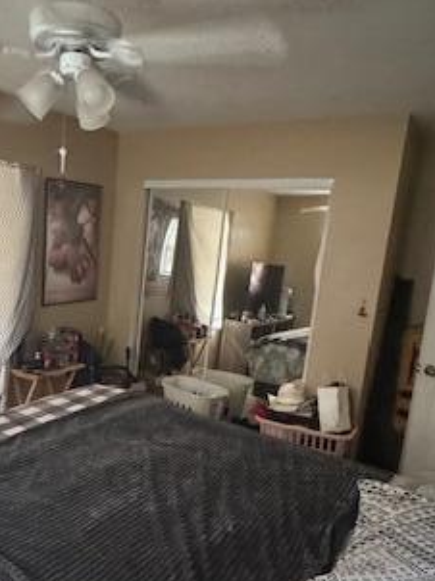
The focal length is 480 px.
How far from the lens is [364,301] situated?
3.16 meters

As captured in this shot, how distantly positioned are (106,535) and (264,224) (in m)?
2.74

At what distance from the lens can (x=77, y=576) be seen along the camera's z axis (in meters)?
1.16

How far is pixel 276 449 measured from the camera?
2189 millimetres

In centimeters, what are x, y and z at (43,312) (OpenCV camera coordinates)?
(-132, 18, 340)

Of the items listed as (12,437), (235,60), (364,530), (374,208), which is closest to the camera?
(364,530)

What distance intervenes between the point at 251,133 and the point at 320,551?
274 cm

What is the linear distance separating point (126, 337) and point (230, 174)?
155cm

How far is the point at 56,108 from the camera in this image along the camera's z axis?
3.19 metres

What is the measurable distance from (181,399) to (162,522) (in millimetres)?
2036

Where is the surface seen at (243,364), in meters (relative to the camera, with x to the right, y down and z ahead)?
(0.17, 0.62, 3.93)

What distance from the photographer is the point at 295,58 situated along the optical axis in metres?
2.25

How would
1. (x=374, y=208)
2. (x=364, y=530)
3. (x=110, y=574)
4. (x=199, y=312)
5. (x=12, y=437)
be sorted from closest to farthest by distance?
(x=110, y=574)
(x=364, y=530)
(x=12, y=437)
(x=374, y=208)
(x=199, y=312)

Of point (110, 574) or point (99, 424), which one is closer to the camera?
point (110, 574)

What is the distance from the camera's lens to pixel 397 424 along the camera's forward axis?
349 cm

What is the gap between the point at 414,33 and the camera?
199cm

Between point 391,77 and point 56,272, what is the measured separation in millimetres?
2353

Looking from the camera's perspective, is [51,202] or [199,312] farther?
[199,312]

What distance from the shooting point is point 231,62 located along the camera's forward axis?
2298 mm

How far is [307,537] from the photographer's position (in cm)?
153

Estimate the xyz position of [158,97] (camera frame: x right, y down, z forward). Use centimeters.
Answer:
(-37, -109, 285)

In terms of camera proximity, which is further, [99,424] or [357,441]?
[357,441]

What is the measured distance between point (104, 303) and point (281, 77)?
7.43 feet
